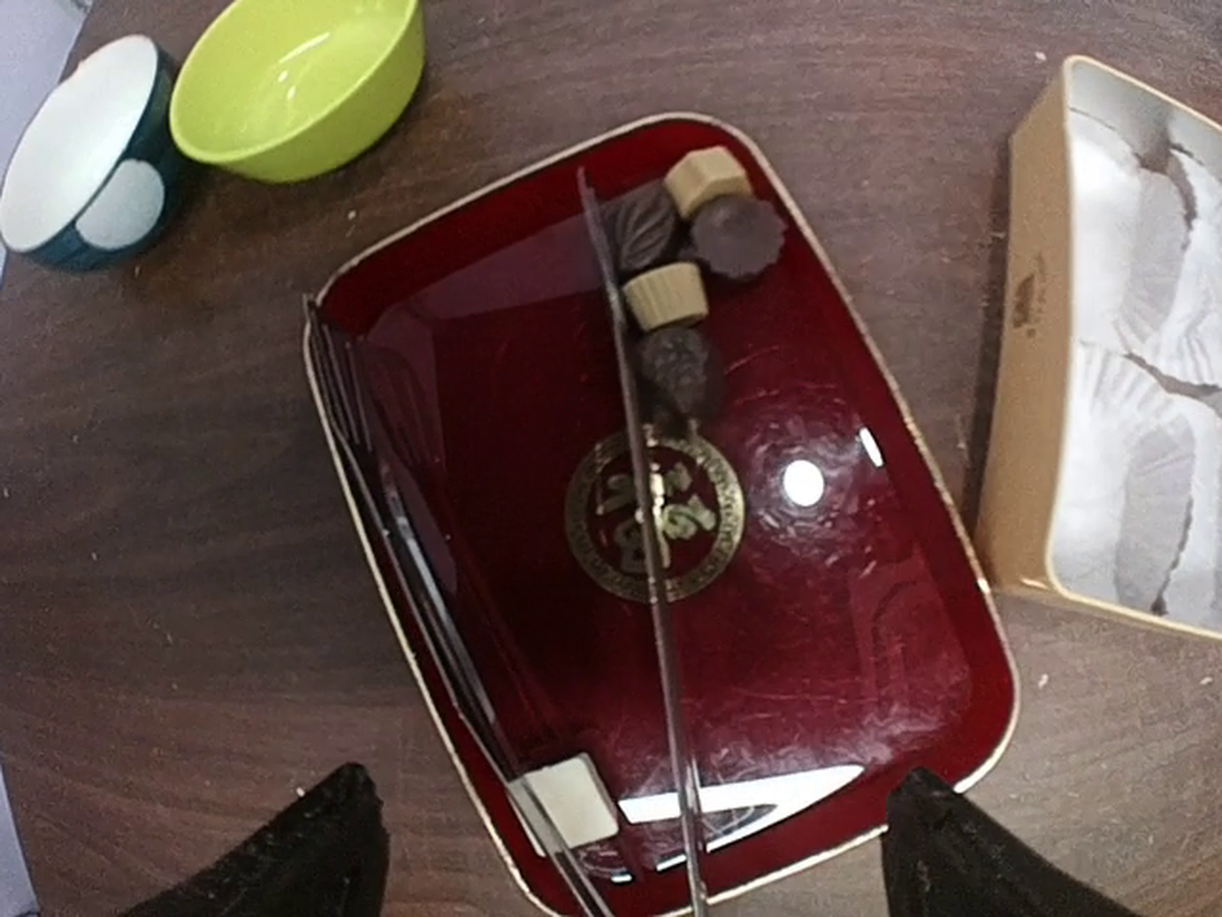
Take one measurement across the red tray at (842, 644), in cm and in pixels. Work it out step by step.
True size ~ 15.5 cm
Edge pixels: (453, 613), (904, 410)
Size in pixels = sqrt((904 - 453)**2 + (613 - 410)**2) = 495 px
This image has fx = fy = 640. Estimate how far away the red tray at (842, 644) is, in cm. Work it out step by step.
Depth = focal length * true size / size in pixels = 640 * 15.5 / 495 = 20.0 cm
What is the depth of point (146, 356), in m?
0.23
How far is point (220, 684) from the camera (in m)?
0.21
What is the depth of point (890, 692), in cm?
18.5
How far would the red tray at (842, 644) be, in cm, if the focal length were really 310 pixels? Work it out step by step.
Depth = focal length * true size / size in pixels = 310 * 15.5 / 495 = 9.7 cm
